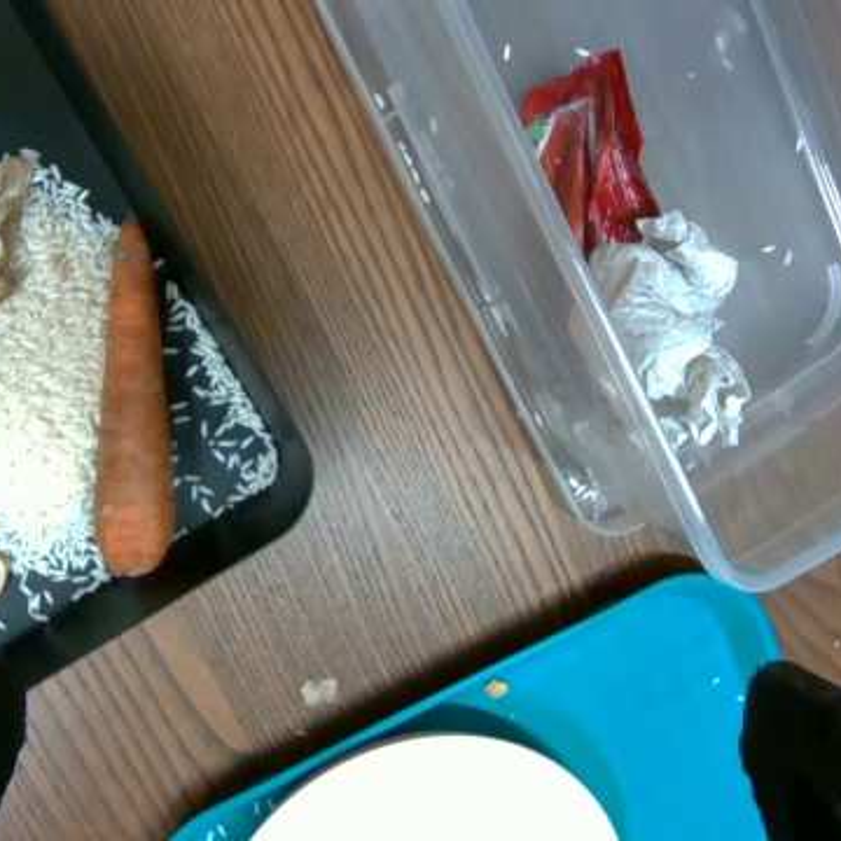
forward distance from fingertips along the gripper's pointing direction to the red wrapper located at (578, 106) ... 24.4 centimeters
finger alignment to the red wrapper located at (578, 106) ... right: 7.3 centimeters, up: 5.4 centimeters
the carrot located at (131, 498) side-to-side offset from the fingertips ... left: 8.8 centimeters
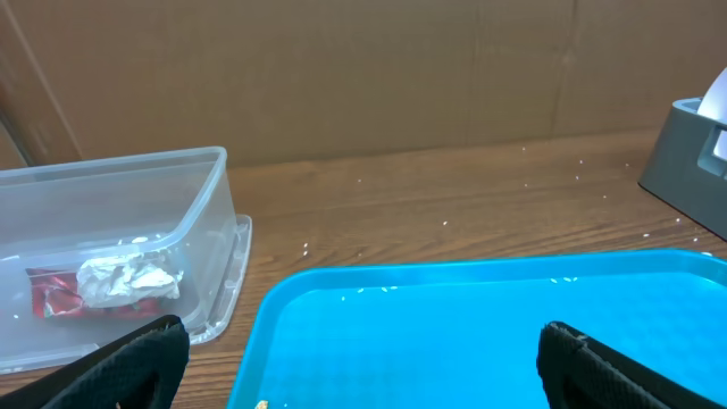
forward distance from fingertips along the gripper's pointing direction to the red wrapper located at (53, 284) ... 14.5 centimeters
the red wrapper located at (53, 284) side-to-side offset from the fingertips ... left: 23.0 centimeters
